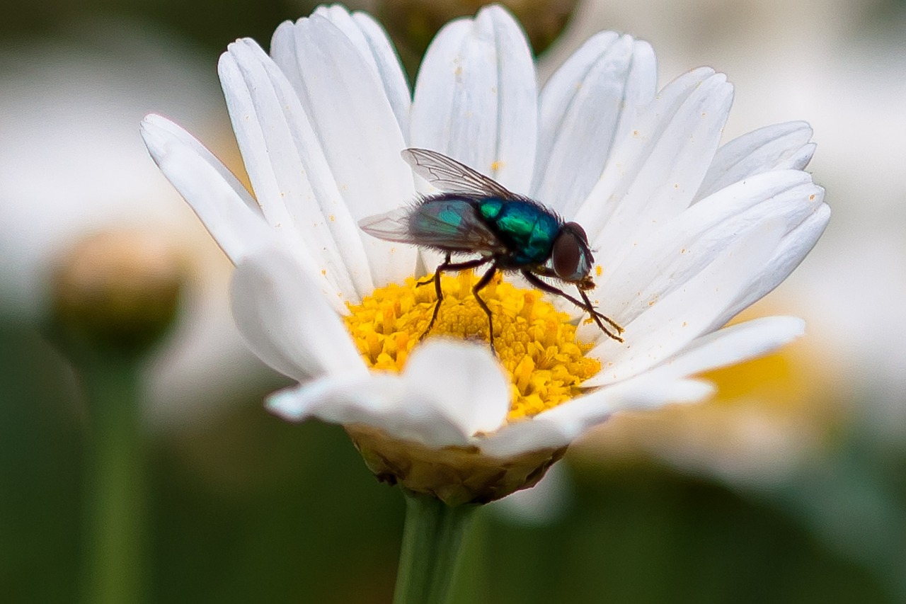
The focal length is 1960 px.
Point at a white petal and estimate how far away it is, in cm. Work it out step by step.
Pixel: (351, 131)
Edge pixels: (307, 18), (408, 275)
Span in pixels = sqrt((408 - 307)^2 + (275 - 18)^2) = 276 px
Physical span: about 1.2 cm
Depth = focal length * physical span / span in pixels = 1960 * 1.2 / 276 = 8.5 cm
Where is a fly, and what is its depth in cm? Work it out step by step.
Pixel: (489, 234)
Edge pixels: (366, 218), (621, 328)
Span in pixels = sqrt((621 - 366)^2 + (328 - 218)^2) = 278 px
Physical span: about 1.2 cm
Depth = focal length * physical span / span in pixels = 1960 * 1.2 / 278 = 8.5 cm
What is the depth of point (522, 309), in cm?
8.7
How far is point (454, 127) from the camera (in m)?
0.090
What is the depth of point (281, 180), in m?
0.083
